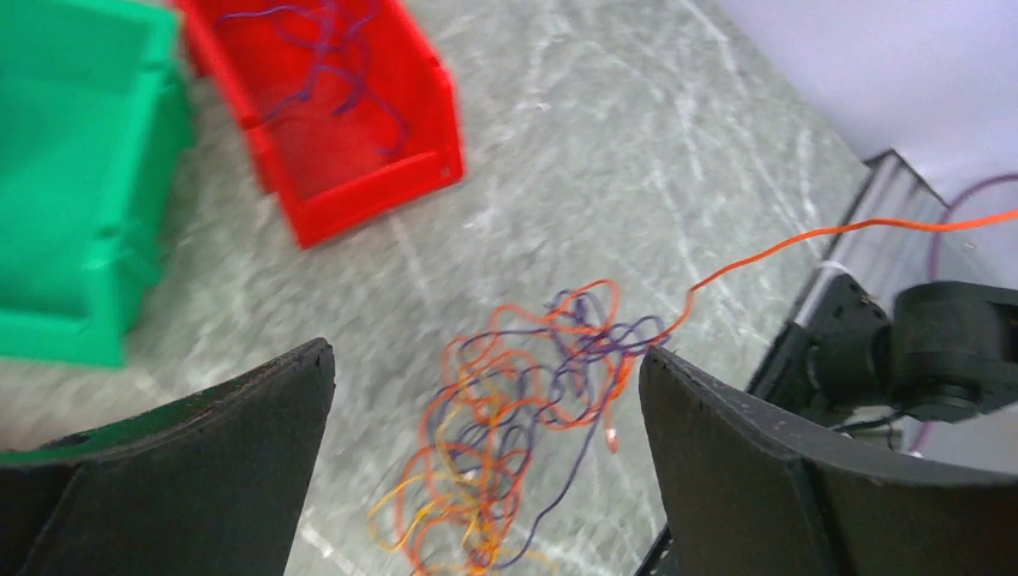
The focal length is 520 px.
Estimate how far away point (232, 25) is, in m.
0.343
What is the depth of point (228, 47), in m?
0.344
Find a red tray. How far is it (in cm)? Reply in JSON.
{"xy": [348, 161], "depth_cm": 35.6}
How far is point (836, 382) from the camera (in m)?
0.413
